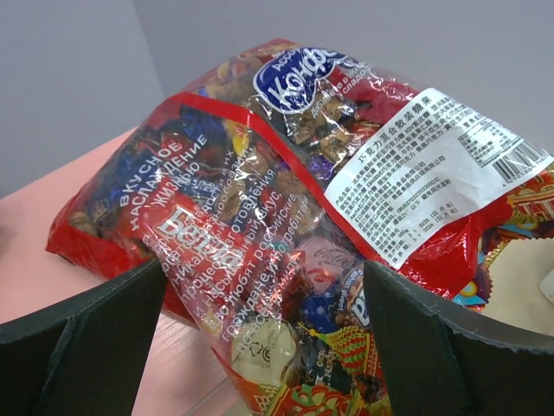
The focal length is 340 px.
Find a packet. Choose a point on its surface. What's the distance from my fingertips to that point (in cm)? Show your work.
Where the fingertips would meet: at (263, 266), depth ≈ 14.8 cm
Packet: at (300, 164), depth ≈ 16.3 cm
Forward = object depth - fingertip depth = 16.3 - 14.8 = 1.5 cm
Right of the fingertips ≈ 1.7 cm
Down from the fingertips ≈ -4.7 cm
Total distance = √(forward² + right² + down²) = √(1.5² + 1.7² + (-4.7)²) = 5.2 cm
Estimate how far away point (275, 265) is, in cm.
15.3
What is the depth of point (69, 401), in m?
0.078
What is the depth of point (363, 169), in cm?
16.9
